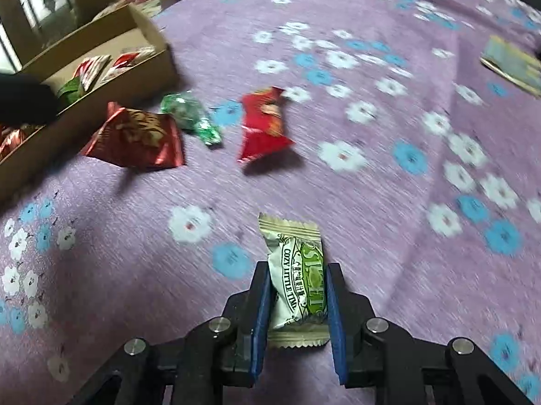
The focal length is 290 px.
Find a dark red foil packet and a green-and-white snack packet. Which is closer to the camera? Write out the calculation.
Dark red foil packet: pixel (264, 138), depth ≈ 15.6 cm
Green-and-white snack packet: pixel (295, 244), depth ≈ 11.2 cm
Depths: 11.2 < 15.6
Closer to the camera: green-and-white snack packet
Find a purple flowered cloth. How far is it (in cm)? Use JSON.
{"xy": [469, 202], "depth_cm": 14.4}
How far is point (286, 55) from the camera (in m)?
0.229
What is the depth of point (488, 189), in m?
0.148
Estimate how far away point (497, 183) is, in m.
0.151
